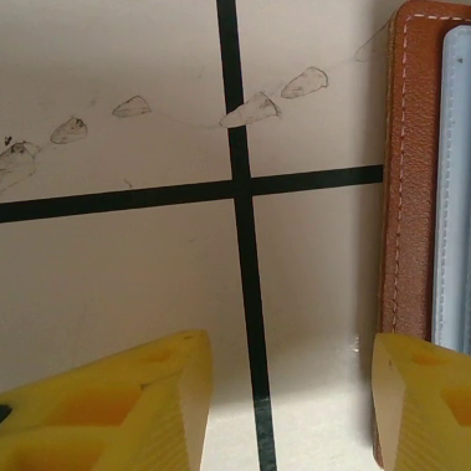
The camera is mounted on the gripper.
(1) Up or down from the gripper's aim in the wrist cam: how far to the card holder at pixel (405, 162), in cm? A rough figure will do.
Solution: Up by 3 centimeters.
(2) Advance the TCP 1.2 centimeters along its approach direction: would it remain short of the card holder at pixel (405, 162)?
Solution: Yes.
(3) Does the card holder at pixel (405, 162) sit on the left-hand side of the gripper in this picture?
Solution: No.
